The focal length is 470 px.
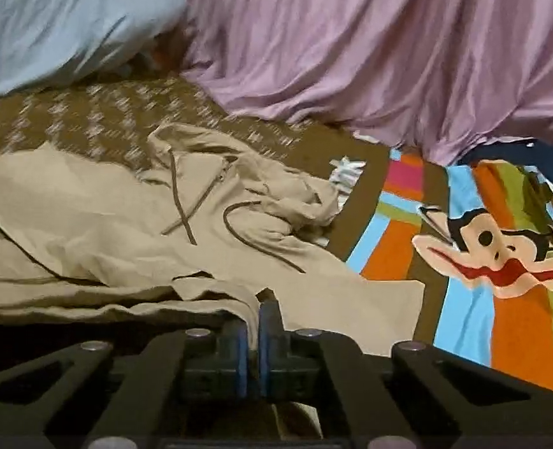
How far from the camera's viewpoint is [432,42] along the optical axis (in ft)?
4.088

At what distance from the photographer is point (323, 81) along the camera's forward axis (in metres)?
1.218

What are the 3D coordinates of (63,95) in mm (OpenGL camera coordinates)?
(-459, 276, -930)

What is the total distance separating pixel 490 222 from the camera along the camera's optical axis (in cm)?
84.6

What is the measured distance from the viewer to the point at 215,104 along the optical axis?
43.30 inches

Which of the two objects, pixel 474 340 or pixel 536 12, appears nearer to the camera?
pixel 474 340

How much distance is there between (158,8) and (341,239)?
79.6 centimetres

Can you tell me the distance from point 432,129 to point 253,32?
0.614 meters

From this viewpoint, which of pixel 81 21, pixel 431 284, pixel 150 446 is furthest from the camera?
pixel 81 21

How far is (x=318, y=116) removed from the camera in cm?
124.5

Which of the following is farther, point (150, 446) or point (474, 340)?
point (474, 340)

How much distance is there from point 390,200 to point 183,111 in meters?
0.483

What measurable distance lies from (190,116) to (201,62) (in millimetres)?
559

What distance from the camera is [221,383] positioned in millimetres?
95

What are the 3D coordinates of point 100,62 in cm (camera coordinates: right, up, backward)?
(-40.6, 37.1, -100.6)

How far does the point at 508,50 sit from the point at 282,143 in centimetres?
80.2

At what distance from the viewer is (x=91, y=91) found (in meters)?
1.011

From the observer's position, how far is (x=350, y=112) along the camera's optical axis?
1.327 meters

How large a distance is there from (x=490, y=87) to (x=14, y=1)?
1298 mm

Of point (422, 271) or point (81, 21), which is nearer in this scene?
point (422, 271)

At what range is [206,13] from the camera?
4.630 feet

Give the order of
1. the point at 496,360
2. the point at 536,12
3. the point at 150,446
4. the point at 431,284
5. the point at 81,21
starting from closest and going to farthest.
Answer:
the point at 150,446 < the point at 496,360 < the point at 431,284 < the point at 81,21 < the point at 536,12

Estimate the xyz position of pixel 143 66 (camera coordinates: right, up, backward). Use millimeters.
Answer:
(-396, 471, -1337)
